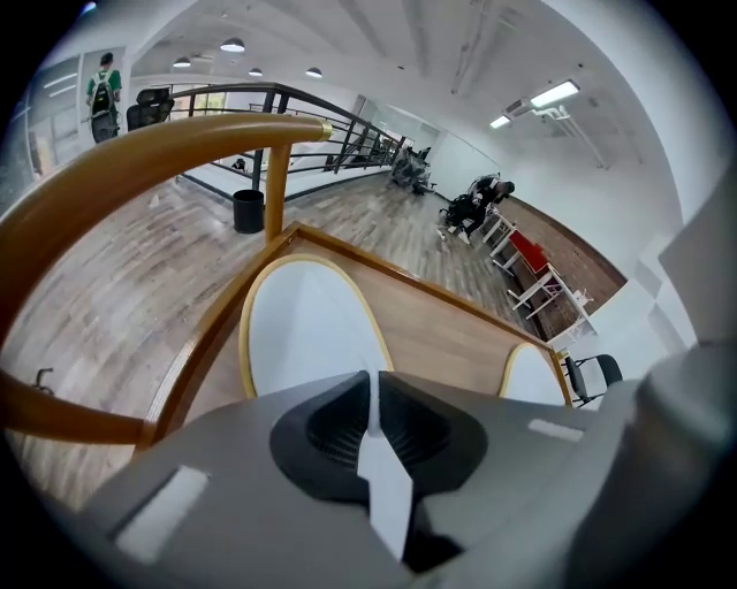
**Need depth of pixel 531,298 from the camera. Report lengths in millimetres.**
approximately 2229 mm

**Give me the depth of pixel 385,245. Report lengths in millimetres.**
approximately 1657 mm

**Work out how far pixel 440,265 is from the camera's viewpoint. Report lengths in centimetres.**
approximately 188.8 cm

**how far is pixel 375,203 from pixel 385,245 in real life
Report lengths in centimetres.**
approximately 110.5 cm

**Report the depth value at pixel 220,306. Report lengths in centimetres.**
approximately 11.7 cm

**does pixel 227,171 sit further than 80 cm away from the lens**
yes

